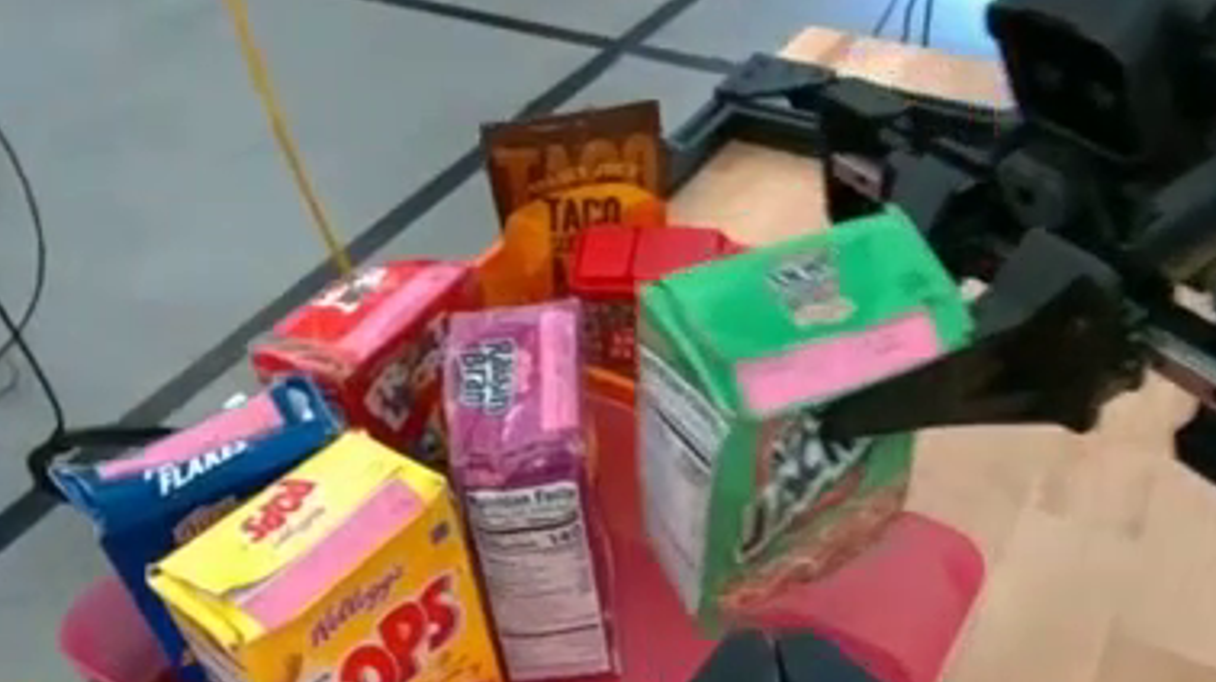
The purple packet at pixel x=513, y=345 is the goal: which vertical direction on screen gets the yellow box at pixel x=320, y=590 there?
up

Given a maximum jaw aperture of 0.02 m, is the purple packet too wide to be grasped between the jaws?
Yep

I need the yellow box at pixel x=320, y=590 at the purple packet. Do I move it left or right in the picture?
right

